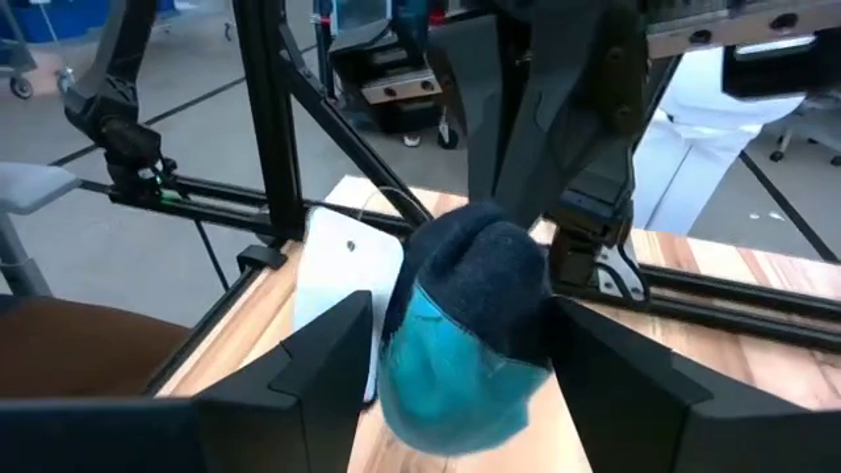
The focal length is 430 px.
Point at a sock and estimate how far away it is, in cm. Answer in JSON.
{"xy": [463, 359], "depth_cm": 9.1}
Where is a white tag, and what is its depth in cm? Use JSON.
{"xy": [351, 256], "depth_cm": 11.9}
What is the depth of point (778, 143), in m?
2.70
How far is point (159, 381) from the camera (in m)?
0.39
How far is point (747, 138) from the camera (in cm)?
143.1
